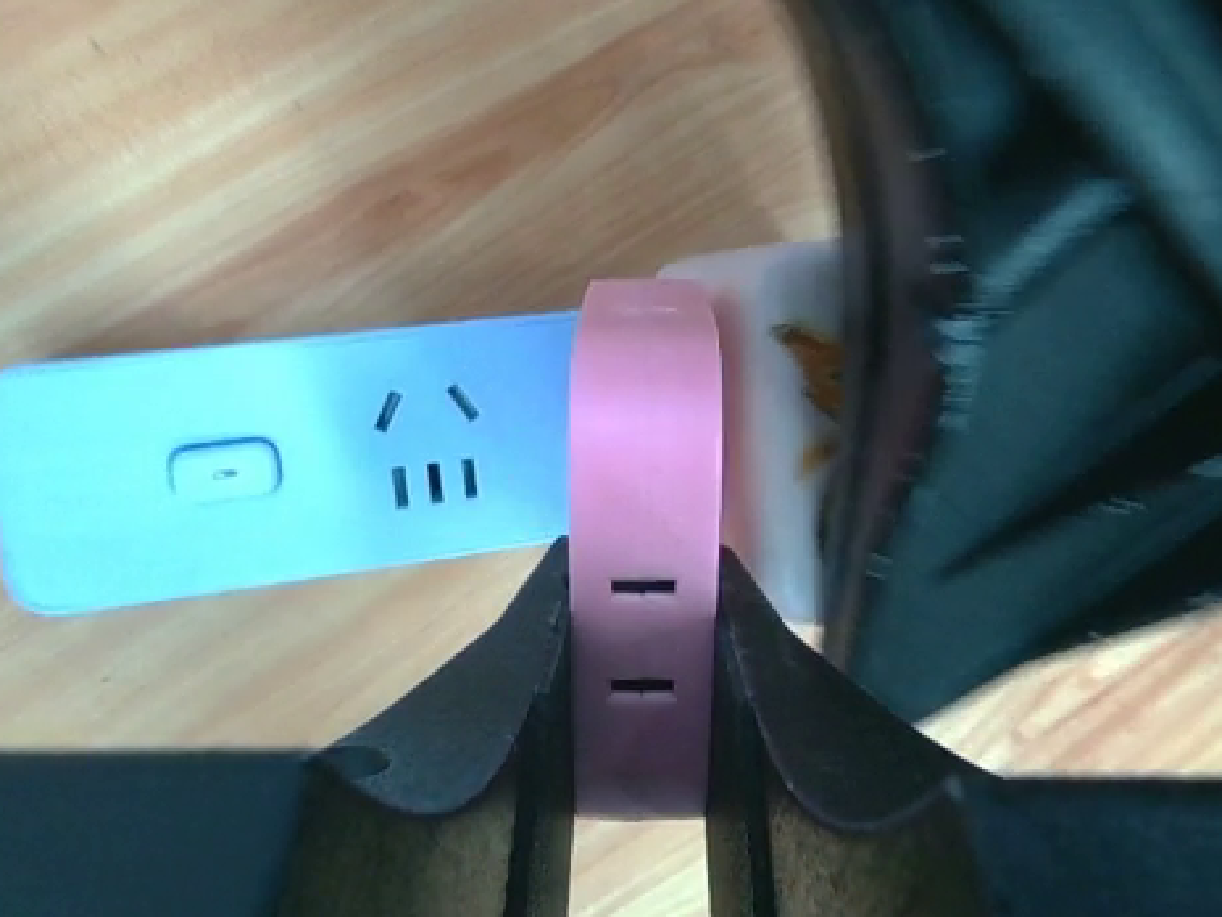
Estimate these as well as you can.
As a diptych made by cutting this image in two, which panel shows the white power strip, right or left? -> Left.
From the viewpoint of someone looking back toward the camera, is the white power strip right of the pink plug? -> Yes.
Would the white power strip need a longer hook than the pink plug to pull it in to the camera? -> Yes.
